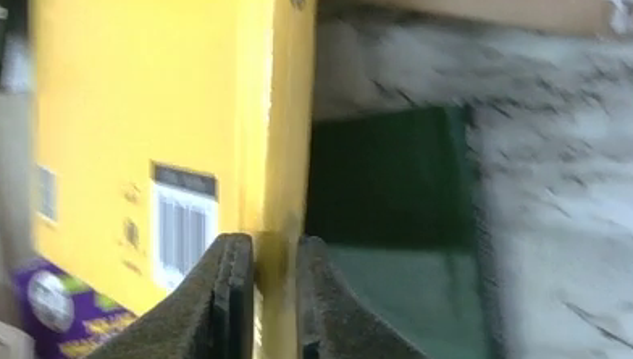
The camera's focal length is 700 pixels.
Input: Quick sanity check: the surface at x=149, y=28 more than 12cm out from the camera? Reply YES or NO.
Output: YES
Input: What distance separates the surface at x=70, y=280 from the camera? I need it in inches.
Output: roughly 10.4in
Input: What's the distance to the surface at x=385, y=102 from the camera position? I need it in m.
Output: roughly 0.222m
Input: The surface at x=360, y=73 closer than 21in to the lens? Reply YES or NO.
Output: YES
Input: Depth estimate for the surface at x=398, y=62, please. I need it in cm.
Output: roughly 21.8cm
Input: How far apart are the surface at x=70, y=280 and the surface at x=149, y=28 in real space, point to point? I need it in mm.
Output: roughly 120mm
